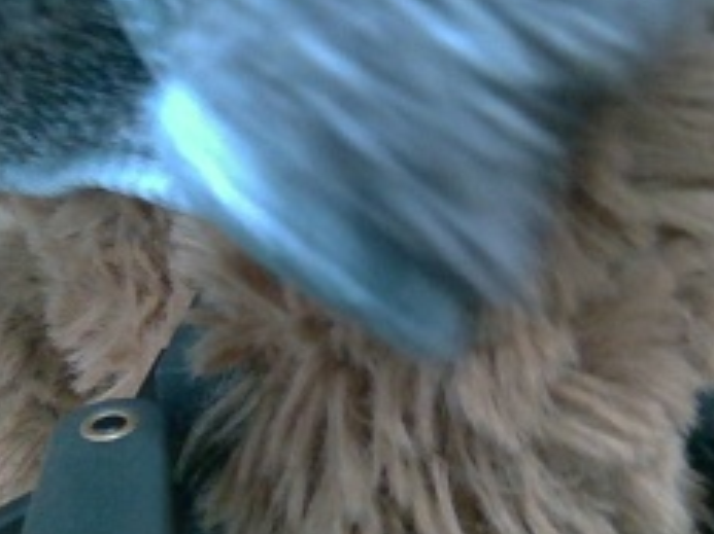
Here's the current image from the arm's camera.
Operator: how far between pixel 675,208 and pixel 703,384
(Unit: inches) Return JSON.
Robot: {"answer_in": 0.7}
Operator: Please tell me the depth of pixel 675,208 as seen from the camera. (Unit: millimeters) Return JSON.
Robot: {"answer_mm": 70}
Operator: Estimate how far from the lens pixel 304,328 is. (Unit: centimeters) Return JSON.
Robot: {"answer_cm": 7.1}
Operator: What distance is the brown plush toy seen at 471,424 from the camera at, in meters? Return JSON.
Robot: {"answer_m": 0.068}
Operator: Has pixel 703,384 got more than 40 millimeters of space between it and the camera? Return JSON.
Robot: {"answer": true}
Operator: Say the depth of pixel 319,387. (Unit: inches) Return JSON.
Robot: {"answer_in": 2.7}
